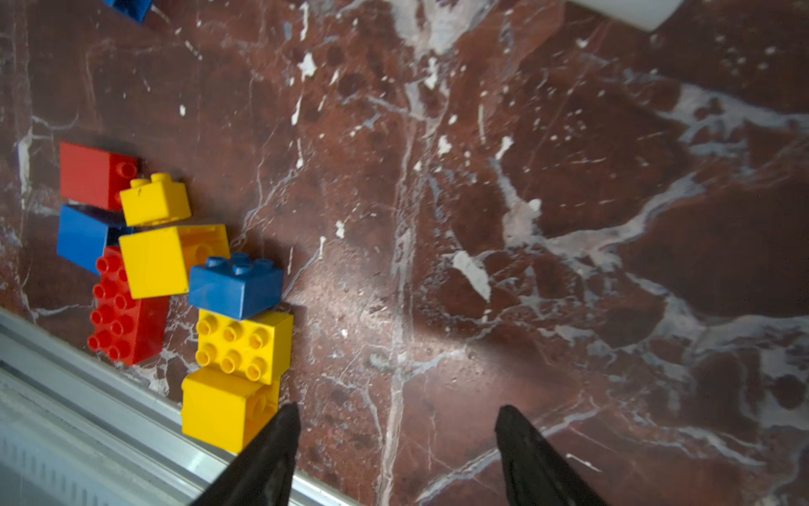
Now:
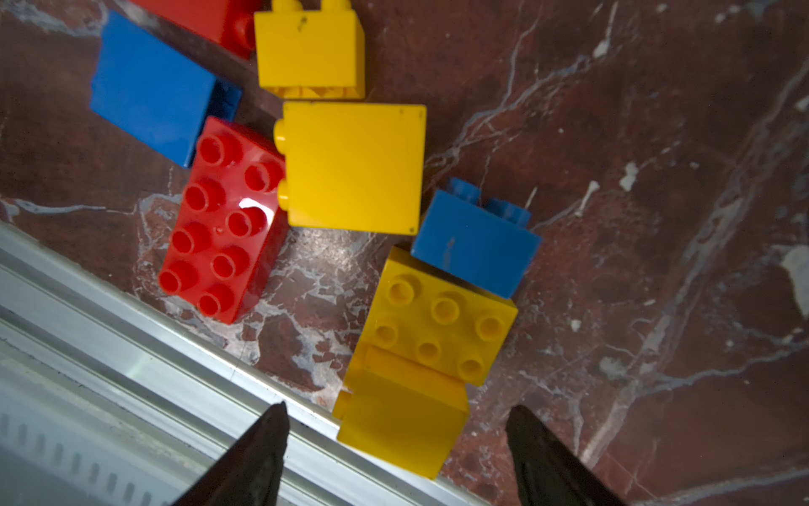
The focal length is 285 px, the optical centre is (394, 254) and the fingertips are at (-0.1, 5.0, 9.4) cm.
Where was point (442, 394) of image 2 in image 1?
[231, 390]
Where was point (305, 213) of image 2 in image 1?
[138, 291]
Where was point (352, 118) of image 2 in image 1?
[148, 238]
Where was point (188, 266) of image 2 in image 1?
[107, 332]
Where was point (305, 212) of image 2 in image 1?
[138, 290]
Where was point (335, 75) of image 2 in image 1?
[158, 213]
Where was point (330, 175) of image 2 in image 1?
[144, 269]
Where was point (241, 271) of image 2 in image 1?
[130, 330]
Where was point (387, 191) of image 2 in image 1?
[169, 271]
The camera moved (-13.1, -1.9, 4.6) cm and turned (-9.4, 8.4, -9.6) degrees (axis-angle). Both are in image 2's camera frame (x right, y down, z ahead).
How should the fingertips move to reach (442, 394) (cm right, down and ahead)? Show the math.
Same point in image 1: (231, 390)
Lens distortion: small
With the camera's turn undone = (231, 390) rotated by (9.4, -8.4, 9.6) degrees = (164, 314)
Parallax in x = 164 - 442 = -278 px
Pixels from centre = 164 - 394 = -230 px
Depth = (focal length · move right - pixels from centre · move ahead) / parallax = (285 · (-13.1) - (-230) · 4.6) / (-278) = (-3733.5 - (-1058)) / (-278) = -2675.5 / (-278) = 9.6 cm
Right of the camera ≈ 1.6 cm
Down from the camera ≈ 4.4 cm
Offset = (right, down, depth) - fingertips = (1.6, 4.4, 9.6) - (-0.1, 5.0, 9.4) = (1.7, -0.6, 0.2) cm
Between the fingers? yes
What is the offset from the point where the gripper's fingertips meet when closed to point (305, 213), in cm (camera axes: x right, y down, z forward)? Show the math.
Same point in image 1: (138, 291)
Lens distortion: small
With the camera's turn undone = (138, 291) rotated by (9.4, -8.4, 9.6) degrees = (50, 192)
Parallax in x = 50 - 305 = -255 px
Pixels from centre = 50 - 394 = -344 px
Depth = (focal length · move right - pixels from centre · move ahead) / parallax = (285 · (-13.1) - (-344) · 4.6) / (-255) = (-3733.5 - (-1582.4)) / (-255) = -2151.1 / (-255) = 8.4 cm
Right of the camera = (x - centre x) · depth / focal length = (305 - 394) · 8.4 / 285 = -2.6 cm
Down from the camera = (y - centre y) · depth / focal length = (213 - 254) · 8.4 / 285 = -1.2 cm
Offset = (right, down, depth) - fingertips = (-2.6, -1.2, 8.4) - (-0.1, 5.0, 9.4) = (-2.5, -6.2, -1.0) cm
Between the fingers? no
